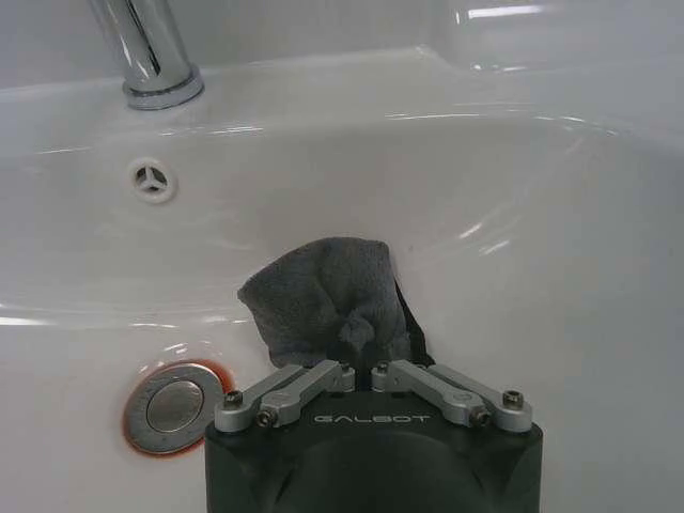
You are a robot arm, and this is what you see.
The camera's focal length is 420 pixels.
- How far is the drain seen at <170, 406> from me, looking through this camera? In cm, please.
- about 24.5 centimeters
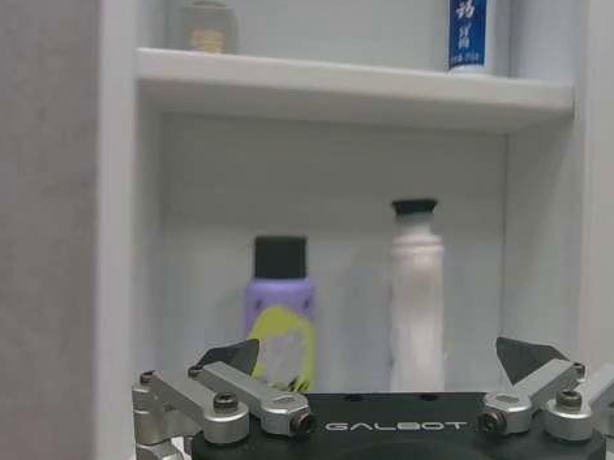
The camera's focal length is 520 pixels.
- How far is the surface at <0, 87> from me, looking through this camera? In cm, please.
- about 35.2 centimeters
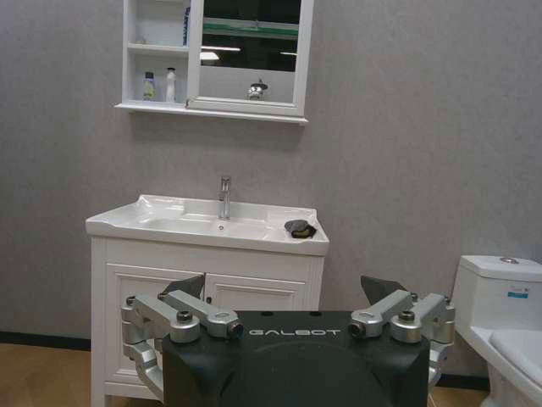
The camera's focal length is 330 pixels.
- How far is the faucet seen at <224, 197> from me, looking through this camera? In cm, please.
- about 139.0 centimeters
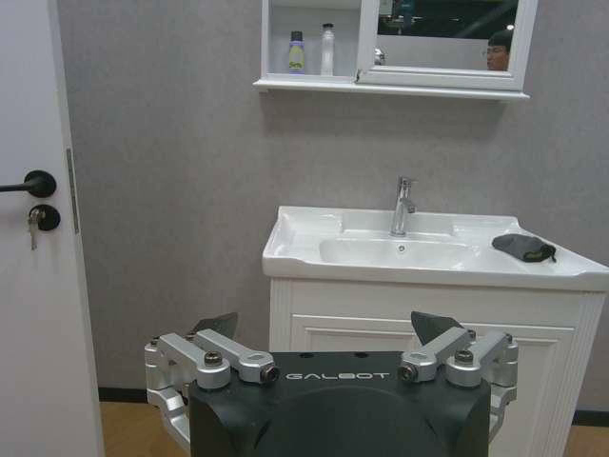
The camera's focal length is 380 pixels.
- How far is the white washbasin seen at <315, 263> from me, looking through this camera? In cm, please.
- about 81.5 centimeters
